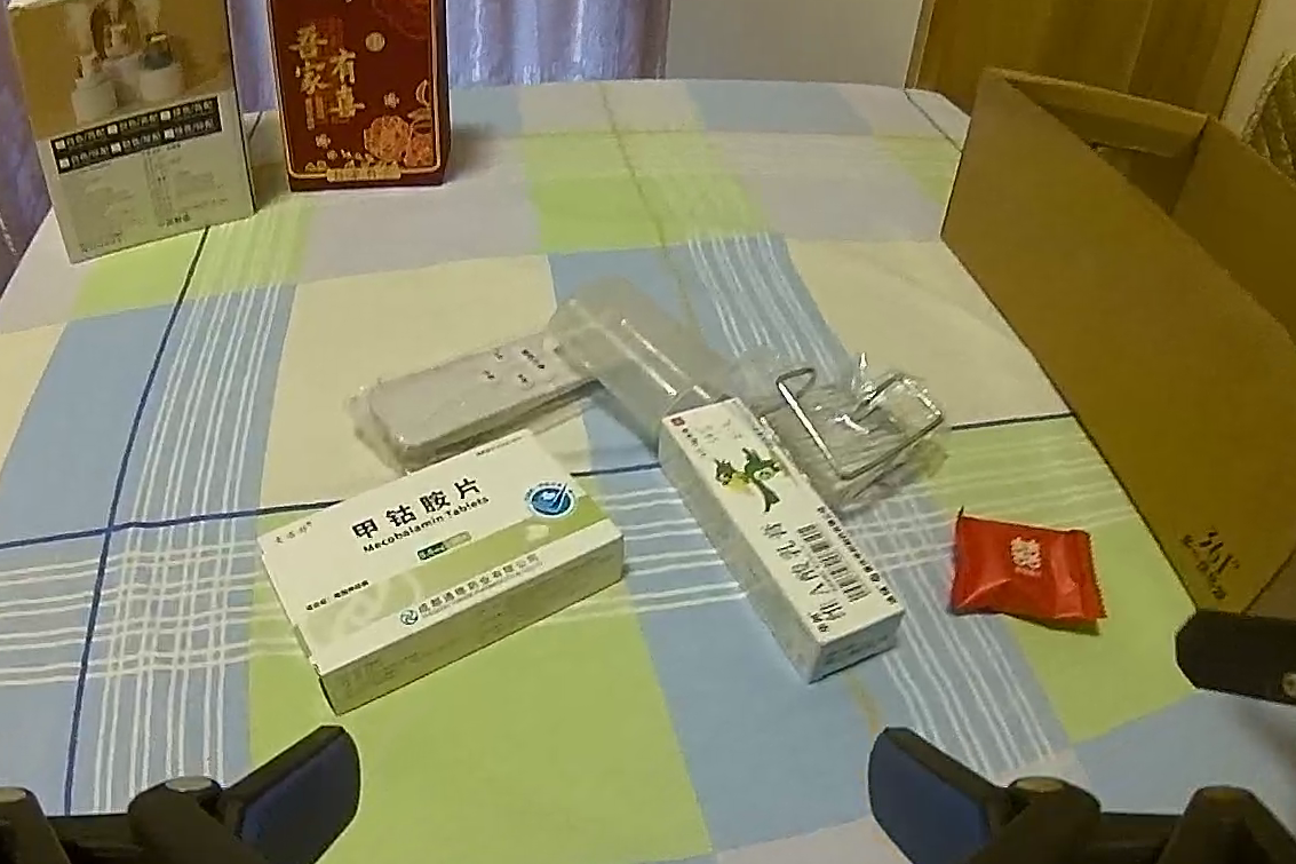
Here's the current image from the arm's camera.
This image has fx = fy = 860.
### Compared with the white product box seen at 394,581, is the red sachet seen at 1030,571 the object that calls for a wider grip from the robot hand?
No

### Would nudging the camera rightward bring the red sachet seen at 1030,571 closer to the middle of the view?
Yes

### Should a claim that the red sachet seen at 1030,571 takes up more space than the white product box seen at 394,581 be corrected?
Yes

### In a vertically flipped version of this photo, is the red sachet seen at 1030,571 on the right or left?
Right

